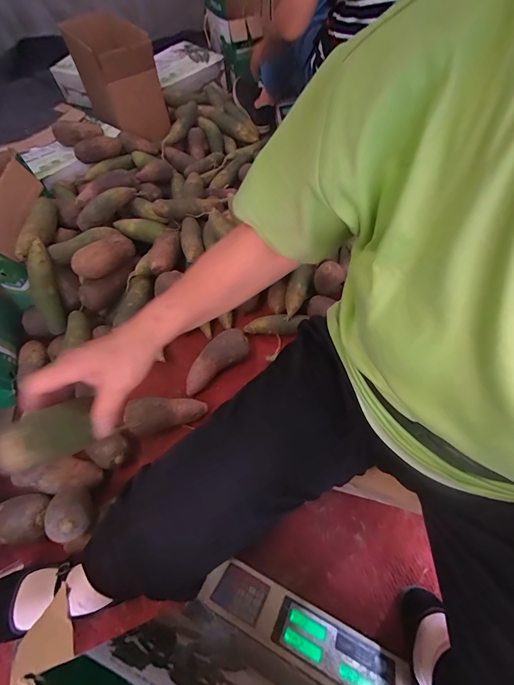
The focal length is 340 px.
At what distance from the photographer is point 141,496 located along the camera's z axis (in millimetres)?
305

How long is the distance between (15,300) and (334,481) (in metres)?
0.86

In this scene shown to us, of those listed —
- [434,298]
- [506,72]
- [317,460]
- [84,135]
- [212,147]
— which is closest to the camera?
[506,72]

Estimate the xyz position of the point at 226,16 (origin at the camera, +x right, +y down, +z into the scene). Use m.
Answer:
(-0.131, -1.372, 1.424)

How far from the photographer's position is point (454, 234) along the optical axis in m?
0.20

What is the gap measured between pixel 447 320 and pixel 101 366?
295 mm

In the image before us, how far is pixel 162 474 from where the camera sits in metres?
0.32

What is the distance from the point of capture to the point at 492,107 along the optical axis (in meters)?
0.17

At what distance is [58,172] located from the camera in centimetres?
112.9

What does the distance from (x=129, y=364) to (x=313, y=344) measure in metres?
0.21

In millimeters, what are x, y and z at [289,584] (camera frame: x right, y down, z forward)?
(56, 417, 579)

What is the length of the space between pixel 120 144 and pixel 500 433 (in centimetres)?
136.3

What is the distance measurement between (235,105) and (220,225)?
0.84m

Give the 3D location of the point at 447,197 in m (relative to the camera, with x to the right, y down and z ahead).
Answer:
(0.112, -0.085, 0.199)

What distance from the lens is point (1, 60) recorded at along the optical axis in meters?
1.66

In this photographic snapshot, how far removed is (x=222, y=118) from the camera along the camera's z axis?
131.2cm

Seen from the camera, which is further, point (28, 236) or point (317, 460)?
point (28, 236)

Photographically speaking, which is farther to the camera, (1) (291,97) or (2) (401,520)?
(1) (291,97)

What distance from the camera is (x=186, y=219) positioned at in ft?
2.98

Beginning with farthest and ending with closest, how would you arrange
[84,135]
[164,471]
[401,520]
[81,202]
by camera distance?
[84,135] → [81,202] → [401,520] → [164,471]

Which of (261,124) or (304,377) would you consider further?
(261,124)

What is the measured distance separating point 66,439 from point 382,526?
1.892ft

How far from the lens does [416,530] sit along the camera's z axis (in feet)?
2.03
